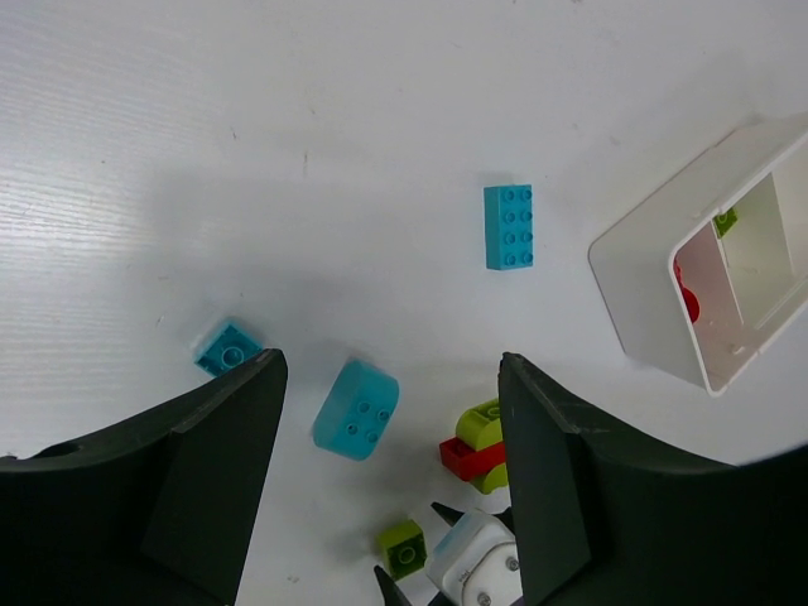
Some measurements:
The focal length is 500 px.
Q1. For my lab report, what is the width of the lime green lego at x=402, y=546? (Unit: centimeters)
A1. About 3.4cm.

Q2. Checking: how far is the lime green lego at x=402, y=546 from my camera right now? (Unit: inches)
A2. It's 14.7in away.

